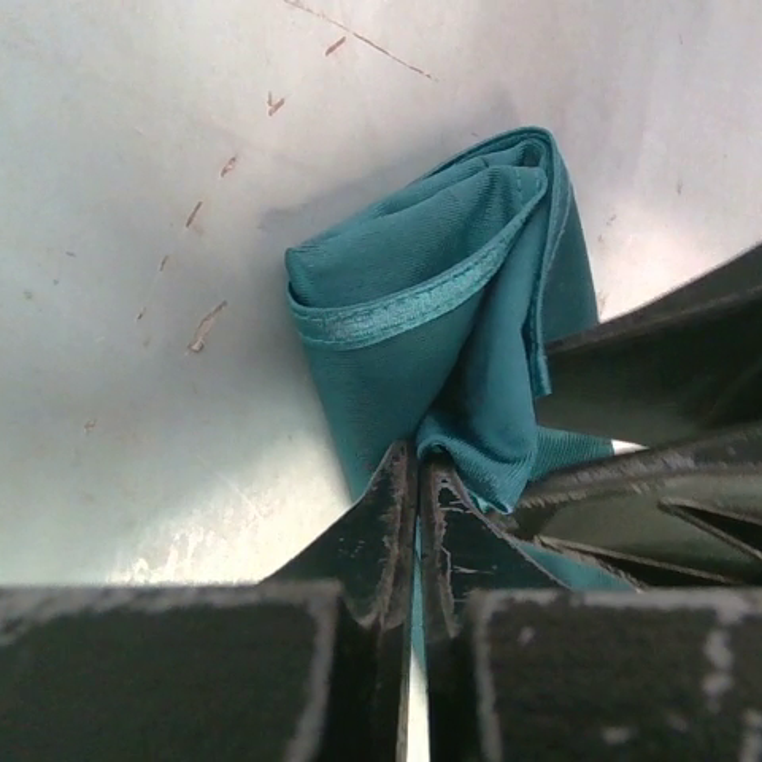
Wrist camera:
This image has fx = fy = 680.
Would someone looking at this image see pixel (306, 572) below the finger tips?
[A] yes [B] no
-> [A] yes
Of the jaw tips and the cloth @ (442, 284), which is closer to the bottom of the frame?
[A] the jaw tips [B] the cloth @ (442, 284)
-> [A] the jaw tips
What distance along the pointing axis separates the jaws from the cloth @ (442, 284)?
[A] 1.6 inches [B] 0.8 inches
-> [B] 0.8 inches
